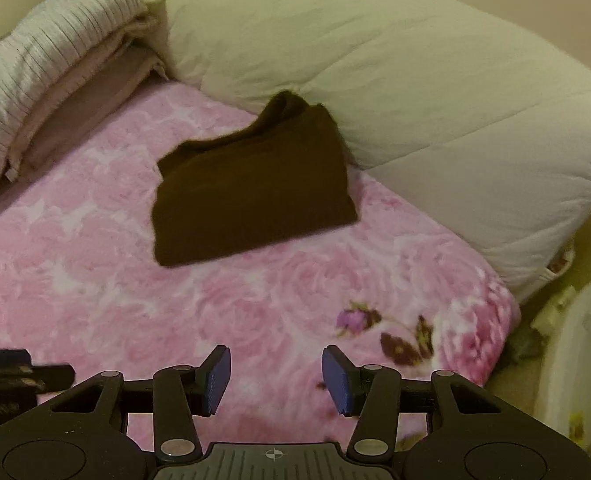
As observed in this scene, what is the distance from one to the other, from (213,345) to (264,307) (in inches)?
2.85

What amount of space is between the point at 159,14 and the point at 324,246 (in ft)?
2.078

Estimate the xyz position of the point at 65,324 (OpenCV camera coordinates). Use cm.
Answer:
(-32.7, 11.3, 37.5)

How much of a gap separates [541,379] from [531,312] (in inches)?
7.08

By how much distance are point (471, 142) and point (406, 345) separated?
9.48 inches

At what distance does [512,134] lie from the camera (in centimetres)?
29.6

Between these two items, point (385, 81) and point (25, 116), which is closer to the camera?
point (385, 81)

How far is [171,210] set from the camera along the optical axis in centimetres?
41.9

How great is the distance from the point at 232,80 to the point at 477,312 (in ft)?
1.759

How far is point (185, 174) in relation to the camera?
17.62 inches

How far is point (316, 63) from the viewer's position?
1.362 ft

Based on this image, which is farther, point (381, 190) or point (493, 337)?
point (381, 190)

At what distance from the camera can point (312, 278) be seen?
38.2 cm

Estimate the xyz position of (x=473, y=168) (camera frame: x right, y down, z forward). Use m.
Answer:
(0.208, -0.089, 0.343)

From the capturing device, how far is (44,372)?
19.6 cm

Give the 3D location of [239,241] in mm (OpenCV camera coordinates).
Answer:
(-70, 2, 407)

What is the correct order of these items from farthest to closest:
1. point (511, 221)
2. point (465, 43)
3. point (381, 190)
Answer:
1. point (381, 190)
2. point (511, 221)
3. point (465, 43)

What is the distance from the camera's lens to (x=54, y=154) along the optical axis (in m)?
0.578

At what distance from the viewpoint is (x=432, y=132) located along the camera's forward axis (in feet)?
1.163

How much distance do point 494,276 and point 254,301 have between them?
30.5 centimetres

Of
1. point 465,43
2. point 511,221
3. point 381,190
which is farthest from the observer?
point 381,190

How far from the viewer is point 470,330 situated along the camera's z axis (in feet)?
1.085

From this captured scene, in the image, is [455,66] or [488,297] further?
[488,297]
